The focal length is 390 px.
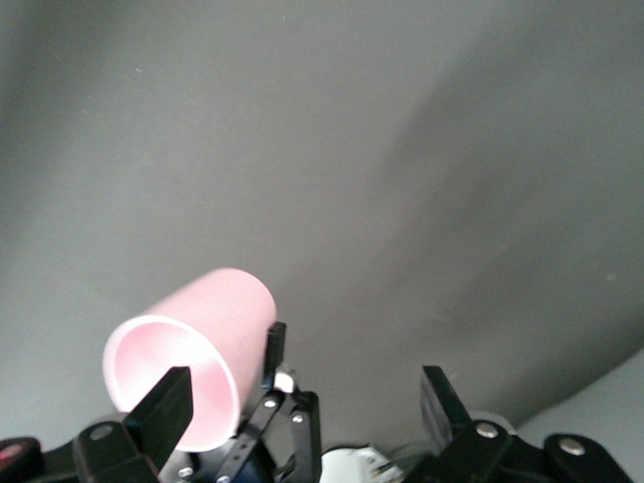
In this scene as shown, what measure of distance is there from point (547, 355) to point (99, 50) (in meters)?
0.879

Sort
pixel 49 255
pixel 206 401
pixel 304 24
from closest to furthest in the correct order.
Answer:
pixel 206 401 < pixel 304 24 < pixel 49 255

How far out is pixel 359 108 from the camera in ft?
1.759

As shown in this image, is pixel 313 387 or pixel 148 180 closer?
pixel 148 180

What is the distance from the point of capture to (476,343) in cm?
71.2

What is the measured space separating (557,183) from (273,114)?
0.429m

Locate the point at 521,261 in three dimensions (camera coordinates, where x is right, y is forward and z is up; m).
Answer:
(0.322, 0.633, -0.030)

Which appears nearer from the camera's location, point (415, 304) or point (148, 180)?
point (148, 180)

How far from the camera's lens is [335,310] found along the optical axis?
689mm

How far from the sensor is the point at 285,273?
65.8cm

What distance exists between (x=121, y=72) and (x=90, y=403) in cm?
68.0

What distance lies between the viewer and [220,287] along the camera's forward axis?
0.235 metres

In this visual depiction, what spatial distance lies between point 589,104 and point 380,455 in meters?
0.778

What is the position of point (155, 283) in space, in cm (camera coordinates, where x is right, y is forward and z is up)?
(-29.4, 67.5, -7.0)

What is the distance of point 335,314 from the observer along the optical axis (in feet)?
2.274

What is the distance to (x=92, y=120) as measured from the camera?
1.813 feet

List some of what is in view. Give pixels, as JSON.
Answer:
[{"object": "pink cup", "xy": [196, 337]}]

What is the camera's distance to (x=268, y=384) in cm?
26.3
